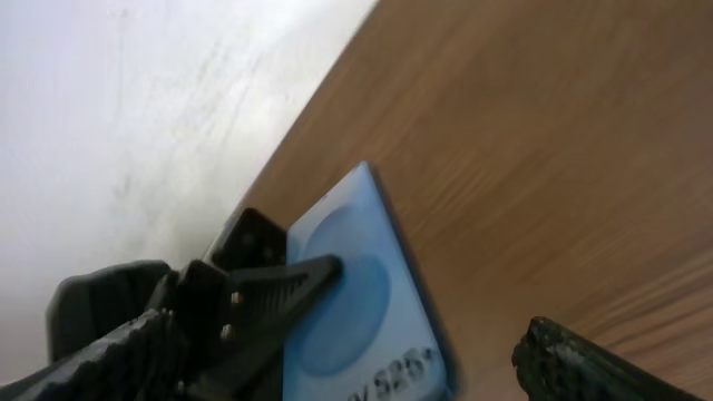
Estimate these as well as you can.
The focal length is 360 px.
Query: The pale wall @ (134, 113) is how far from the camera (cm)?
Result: approx. 37.8 cm
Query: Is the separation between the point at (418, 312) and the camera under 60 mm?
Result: nope
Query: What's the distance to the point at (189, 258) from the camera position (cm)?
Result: approx. 63.1 cm
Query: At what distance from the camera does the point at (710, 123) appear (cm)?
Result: approx. 23.5 cm
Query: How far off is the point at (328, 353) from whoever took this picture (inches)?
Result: approx. 5.8 in
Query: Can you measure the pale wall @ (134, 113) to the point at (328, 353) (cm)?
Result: approx. 35.4 cm
